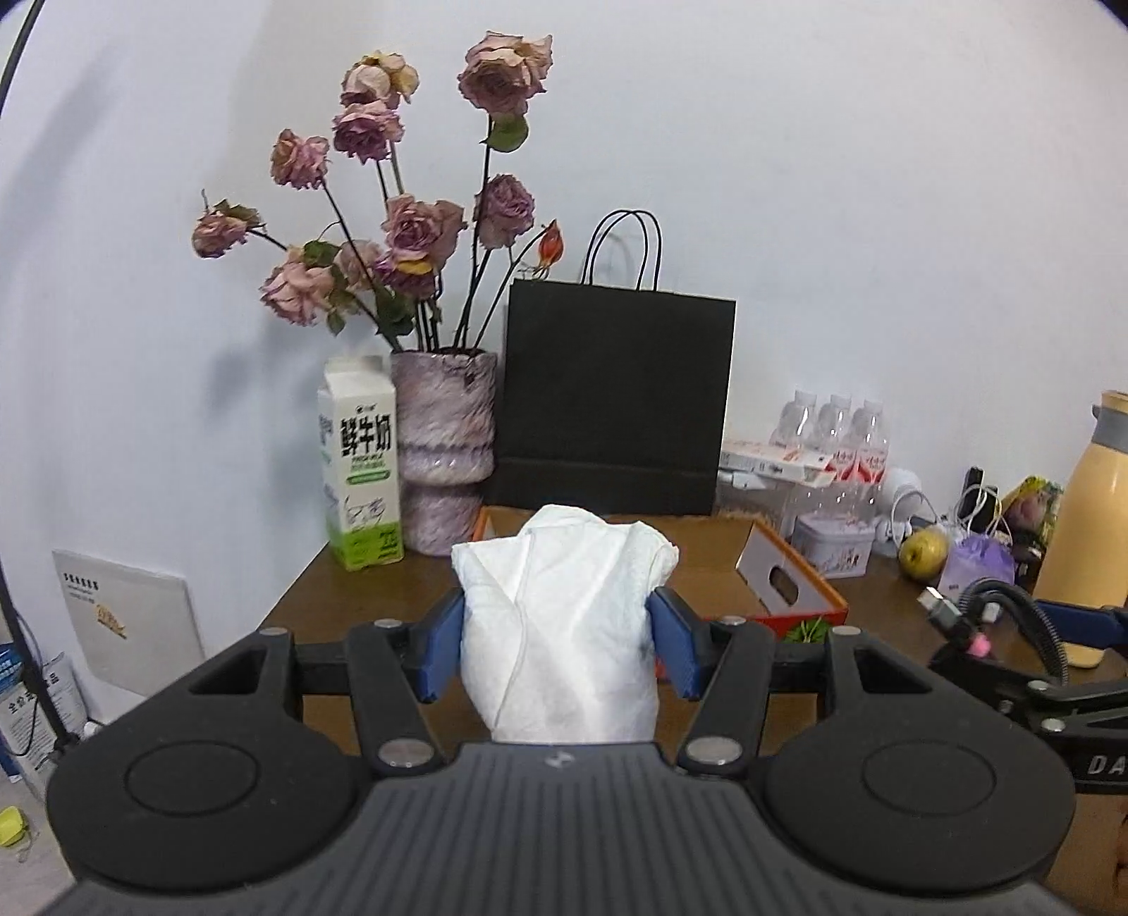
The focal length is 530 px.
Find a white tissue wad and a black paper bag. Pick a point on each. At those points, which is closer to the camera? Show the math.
White tissue wad: at (558, 647), depth ~ 13.1 cm
Black paper bag: at (617, 380), depth ~ 57.8 cm
Comparison: 13.1 < 57.8
Answer: white tissue wad
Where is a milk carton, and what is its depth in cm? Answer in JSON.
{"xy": [358, 395], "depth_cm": 52.4}
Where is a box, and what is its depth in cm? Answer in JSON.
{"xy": [738, 567], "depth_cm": 62.7}
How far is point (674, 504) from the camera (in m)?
0.61
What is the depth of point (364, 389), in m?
0.53
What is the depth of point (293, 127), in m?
0.57
